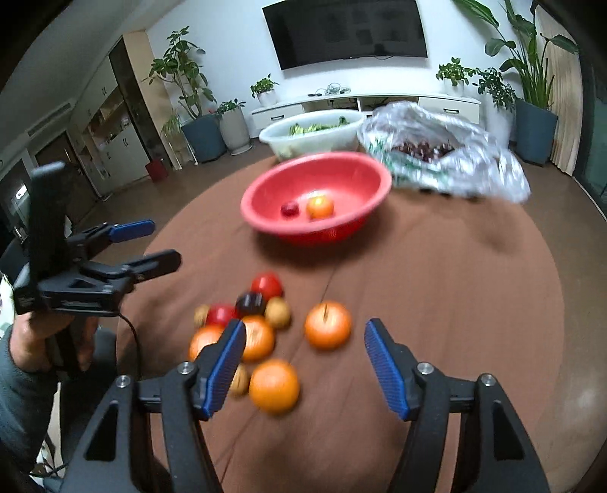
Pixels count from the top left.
* **farther target (the point at (139, 149), the round table at (436, 288)):** point at (139, 149)
* **pixel of the cloth:** (294, 344)
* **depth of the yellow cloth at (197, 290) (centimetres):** no yellow cloth in this image
